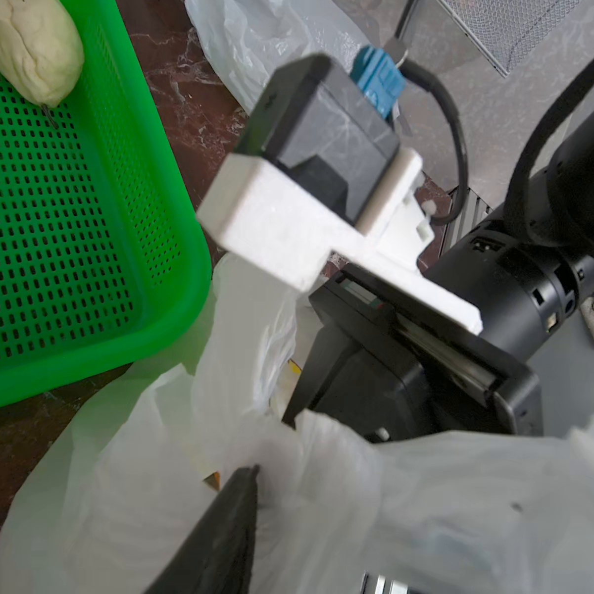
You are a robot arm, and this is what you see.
1. Is the gripper currently to the right of the green basket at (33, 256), so that it must move left?
yes
2. Quick check: fingertips to the green basket, along the approach axis, how far? (in meters)
Approximately 0.200 metres.
